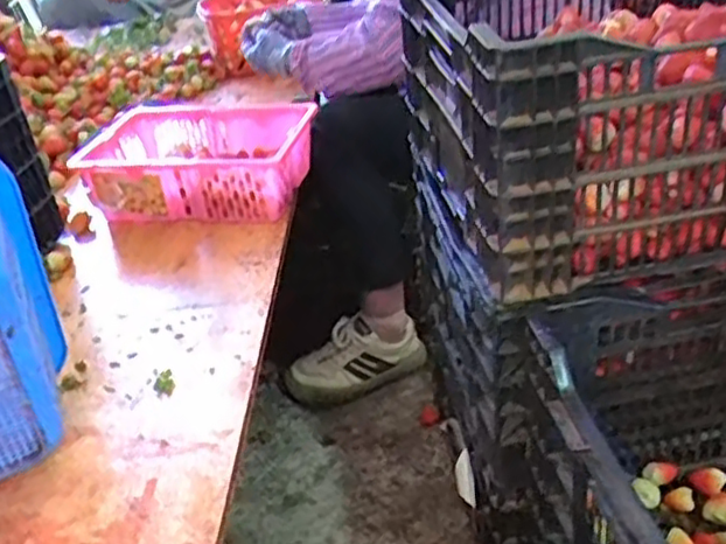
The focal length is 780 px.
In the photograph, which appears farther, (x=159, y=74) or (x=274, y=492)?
(x=159, y=74)

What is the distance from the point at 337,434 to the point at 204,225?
1.307 feet

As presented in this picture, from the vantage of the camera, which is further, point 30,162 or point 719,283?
point 30,162

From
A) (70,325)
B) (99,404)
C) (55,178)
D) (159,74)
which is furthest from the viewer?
(159,74)

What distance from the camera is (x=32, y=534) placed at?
57.7 centimetres

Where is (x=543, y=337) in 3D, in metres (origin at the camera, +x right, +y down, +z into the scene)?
(0.144, 0.053, 0.619)

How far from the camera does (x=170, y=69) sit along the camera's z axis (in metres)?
1.399

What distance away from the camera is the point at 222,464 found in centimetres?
61.7

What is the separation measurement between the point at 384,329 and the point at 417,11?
59.7cm

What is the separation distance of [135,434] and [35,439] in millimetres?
83

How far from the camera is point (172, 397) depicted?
0.700 m

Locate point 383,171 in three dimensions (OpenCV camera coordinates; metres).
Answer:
(0.032, -0.157, 1.207)

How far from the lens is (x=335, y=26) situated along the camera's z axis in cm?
115.0

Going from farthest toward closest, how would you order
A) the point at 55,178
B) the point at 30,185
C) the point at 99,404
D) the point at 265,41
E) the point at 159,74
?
1. the point at 159,74
2. the point at 265,41
3. the point at 55,178
4. the point at 30,185
5. the point at 99,404

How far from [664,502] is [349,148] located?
704 millimetres

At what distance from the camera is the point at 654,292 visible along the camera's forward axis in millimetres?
689

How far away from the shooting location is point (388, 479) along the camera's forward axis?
111.1cm

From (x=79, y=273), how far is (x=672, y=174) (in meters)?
0.690

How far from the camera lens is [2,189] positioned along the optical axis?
21.86 inches

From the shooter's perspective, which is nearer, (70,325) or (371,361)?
(70,325)

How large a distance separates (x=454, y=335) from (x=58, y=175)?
0.600m

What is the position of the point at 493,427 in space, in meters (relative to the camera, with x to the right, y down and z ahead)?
(0.126, 0.151, 0.752)

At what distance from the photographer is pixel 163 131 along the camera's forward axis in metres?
1.098
